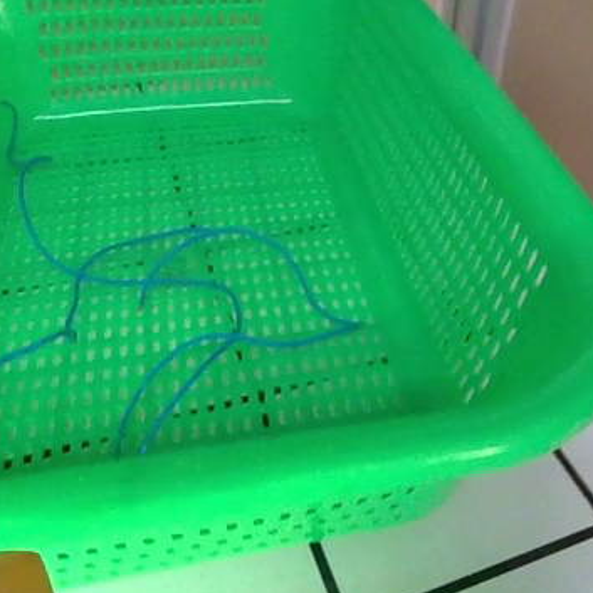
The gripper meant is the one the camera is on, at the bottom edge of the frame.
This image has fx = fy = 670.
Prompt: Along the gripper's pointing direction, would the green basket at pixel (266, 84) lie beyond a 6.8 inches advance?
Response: yes

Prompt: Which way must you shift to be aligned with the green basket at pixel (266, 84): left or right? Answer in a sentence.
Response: Relative to my fingers, the green basket at pixel (266, 84) is on my left.

